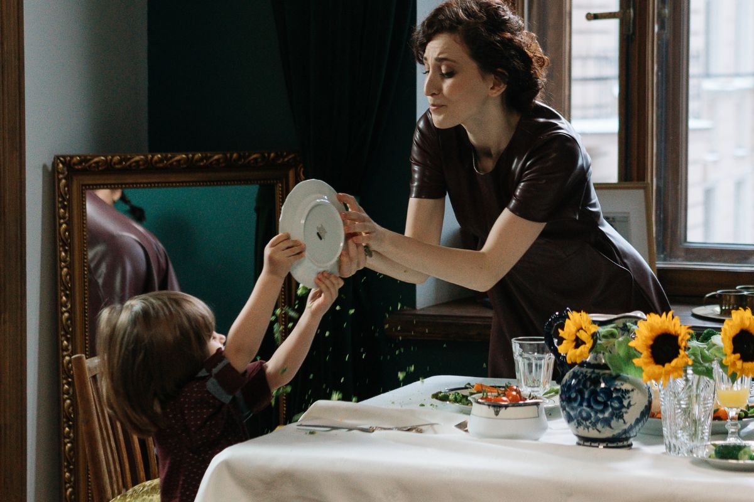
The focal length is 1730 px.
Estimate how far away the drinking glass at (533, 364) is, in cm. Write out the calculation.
Edges: (530, 337), (539, 398)
True span ≈ 10.1 cm
Span in the image = √((539 − 530)² + (398 − 337)²) = 62 px
Depth = focal length × true span ÷ span in the image = 1730 × 10.1 ÷ 62 = 281.8 cm
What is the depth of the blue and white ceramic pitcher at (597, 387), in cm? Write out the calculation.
Edges: (596, 315), (596, 447)
True span ≈ 19.2 cm
Span in the image = 447 − 315 = 132 px
Depth = focal length × true span ÷ span in the image = 1730 × 19.2 ÷ 132 = 251.6 cm
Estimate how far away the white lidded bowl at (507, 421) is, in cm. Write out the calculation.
Edges: (467, 420), (547, 421)
True span ≈ 11.8 cm
Span in the image = √((547 − 467)² + (421 − 420)²) = 80 px
Depth = focal length × true span ÷ span in the image = 1730 × 11.8 ÷ 80 = 255.2 cm
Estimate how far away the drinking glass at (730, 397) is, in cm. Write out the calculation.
Edges: (723, 369), (727, 441)
True span ≈ 10.6 cm
Span in the image = √((727 − 723)² + (441 − 369)²) = 72 px
Depth = focal length × true span ÷ span in the image = 1730 × 10.6 ÷ 72 = 254.7 cm
